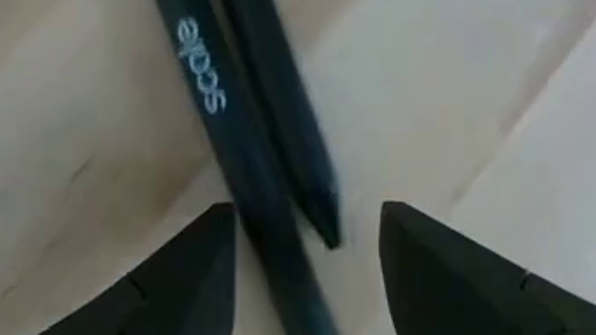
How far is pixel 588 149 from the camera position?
0.139m

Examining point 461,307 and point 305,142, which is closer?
point 461,307

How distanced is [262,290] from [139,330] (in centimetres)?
5.6

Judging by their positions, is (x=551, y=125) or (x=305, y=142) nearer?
(x=305, y=142)

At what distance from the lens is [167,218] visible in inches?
4.39

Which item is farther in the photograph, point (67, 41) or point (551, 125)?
point (551, 125)

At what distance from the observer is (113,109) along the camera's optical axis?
0.360 feet

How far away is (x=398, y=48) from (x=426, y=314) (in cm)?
6.3

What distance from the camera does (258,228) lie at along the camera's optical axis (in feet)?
0.362

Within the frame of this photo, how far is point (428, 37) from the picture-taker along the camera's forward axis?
130 millimetres

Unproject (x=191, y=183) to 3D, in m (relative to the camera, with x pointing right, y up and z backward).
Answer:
(-0.021, -0.003, -0.113)

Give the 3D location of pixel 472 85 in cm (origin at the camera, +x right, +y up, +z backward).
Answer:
(3.9, 1.9, -13.2)

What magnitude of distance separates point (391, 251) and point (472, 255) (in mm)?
19

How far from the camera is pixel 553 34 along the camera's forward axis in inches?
5.45

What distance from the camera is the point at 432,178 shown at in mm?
127

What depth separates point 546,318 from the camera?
6.6cm

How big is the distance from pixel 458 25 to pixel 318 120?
0.041 meters

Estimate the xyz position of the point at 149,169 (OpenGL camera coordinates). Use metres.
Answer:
(-0.029, 0.000, -0.111)

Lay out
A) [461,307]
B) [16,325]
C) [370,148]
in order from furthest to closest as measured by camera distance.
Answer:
[370,148] → [16,325] → [461,307]

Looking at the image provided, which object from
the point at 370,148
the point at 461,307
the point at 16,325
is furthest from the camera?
the point at 370,148

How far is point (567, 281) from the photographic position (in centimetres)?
13.5
